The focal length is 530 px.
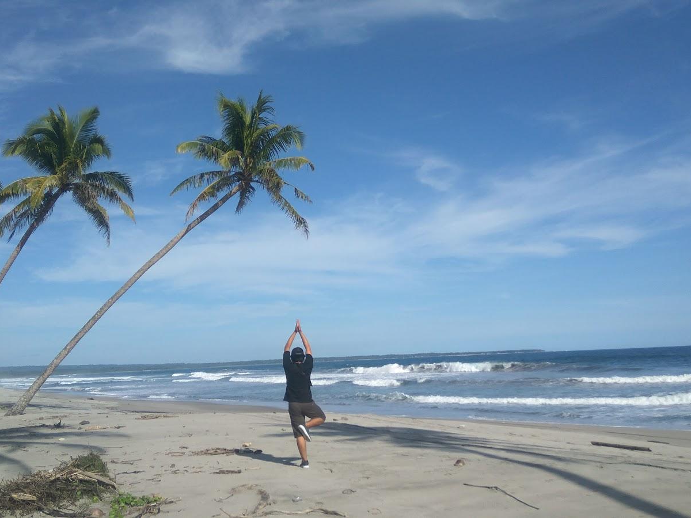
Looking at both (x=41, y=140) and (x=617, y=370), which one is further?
(x=617, y=370)

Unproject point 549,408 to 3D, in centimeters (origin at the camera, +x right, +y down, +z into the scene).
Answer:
(702, 519, 1878)

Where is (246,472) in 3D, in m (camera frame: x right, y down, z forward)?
(-1.24, 2.65, 6.48)

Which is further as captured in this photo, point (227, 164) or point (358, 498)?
point (227, 164)

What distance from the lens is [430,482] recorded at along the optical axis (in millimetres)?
6071

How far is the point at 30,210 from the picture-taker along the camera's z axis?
16557mm

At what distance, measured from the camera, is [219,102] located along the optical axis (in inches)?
654

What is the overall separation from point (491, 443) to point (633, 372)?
29.2m

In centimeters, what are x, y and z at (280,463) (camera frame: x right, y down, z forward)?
(-89, 277, 711)

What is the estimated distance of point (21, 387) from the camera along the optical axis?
4487 cm

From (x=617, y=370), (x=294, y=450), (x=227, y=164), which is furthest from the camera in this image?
(x=617, y=370)

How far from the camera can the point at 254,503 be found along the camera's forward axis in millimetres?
5121

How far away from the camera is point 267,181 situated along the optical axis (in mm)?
16529

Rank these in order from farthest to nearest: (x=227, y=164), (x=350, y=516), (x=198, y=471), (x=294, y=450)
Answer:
(x=227, y=164), (x=294, y=450), (x=198, y=471), (x=350, y=516)

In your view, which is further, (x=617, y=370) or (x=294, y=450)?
(x=617, y=370)

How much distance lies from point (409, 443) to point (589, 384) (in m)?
21.6

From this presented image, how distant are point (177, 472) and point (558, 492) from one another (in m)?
4.41

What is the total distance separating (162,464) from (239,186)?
35.5 feet

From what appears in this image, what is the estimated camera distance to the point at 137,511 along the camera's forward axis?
189 inches

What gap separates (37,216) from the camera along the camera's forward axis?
644 inches

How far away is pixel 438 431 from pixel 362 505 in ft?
23.9

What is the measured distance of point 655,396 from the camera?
20347mm

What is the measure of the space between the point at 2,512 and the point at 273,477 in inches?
109
